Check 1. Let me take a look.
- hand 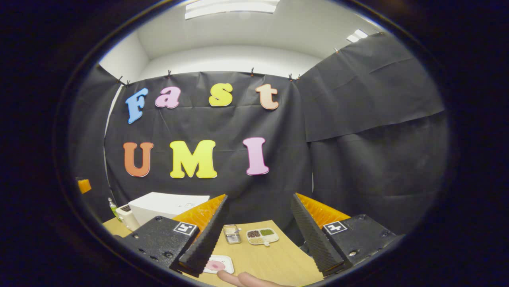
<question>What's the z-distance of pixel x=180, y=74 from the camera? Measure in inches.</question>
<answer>Close to 31.7 inches.</answer>
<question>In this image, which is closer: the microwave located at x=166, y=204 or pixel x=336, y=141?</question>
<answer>The closer one is the microwave located at x=166, y=204.</answer>
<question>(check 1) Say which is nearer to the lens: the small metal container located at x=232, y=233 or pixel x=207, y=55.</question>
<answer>Going with the small metal container located at x=232, y=233.</answer>
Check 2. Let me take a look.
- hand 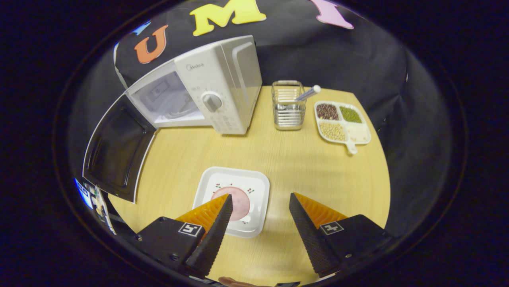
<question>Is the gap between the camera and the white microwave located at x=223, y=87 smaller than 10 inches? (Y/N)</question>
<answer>Y</answer>
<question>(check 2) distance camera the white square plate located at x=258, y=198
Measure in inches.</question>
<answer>It's about 8.8 inches away.</answer>
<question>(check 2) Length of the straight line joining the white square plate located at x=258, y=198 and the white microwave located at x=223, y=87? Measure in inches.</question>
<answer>Approximately 9.0 inches.</answer>
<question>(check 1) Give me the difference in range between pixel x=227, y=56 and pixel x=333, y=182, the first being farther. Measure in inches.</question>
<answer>9.5 inches more distance.</answer>
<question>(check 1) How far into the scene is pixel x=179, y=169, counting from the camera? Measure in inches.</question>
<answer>It's about 29.6 inches away.</answer>
